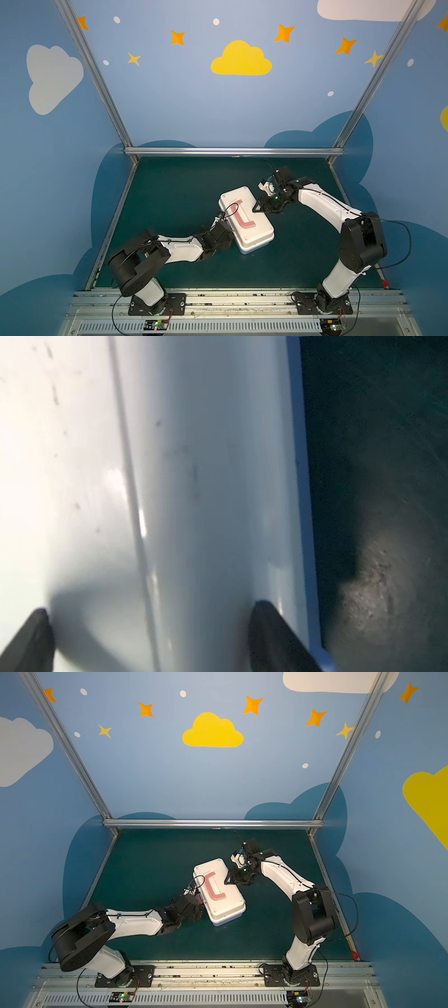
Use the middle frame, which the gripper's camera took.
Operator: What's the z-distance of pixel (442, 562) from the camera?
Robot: Pixel (442, 562) sits about 0.180 m away.
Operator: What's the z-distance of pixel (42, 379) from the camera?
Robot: Pixel (42, 379) sits about 0.065 m away.
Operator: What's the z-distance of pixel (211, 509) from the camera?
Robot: Pixel (211, 509) sits about 0.078 m away.
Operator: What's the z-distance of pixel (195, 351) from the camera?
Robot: Pixel (195, 351) sits about 0.064 m away.
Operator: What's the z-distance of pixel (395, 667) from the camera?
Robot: Pixel (395, 667) sits about 0.205 m away.
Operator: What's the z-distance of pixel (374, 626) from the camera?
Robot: Pixel (374, 626) sits about 0.201 m away.
